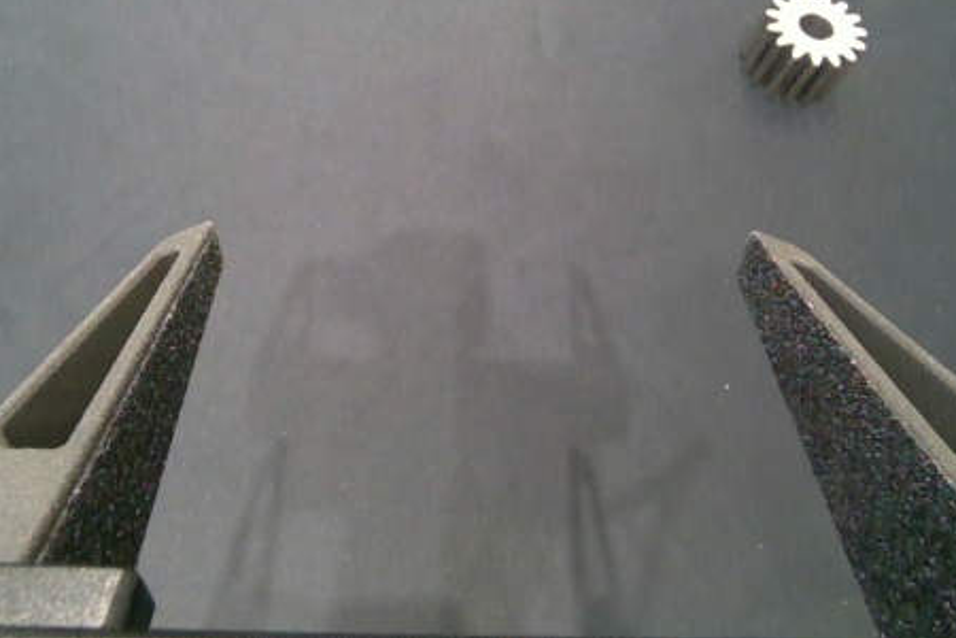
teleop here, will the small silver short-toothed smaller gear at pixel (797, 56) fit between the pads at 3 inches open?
yep
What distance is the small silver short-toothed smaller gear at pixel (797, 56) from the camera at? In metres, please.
0.282
